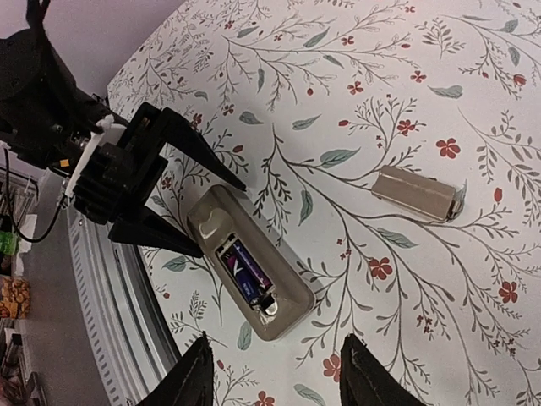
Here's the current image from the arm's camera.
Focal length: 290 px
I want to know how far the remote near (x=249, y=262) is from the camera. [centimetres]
I'd estimate 20.1 centimetres.

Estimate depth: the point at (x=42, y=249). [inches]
I'd estimate 18.1 inches.

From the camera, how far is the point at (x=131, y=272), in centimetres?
Around 29.3 centimetres.

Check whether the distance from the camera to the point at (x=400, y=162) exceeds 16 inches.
no

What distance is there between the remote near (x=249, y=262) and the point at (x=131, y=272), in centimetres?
Straight line: 17.4 centimetres.

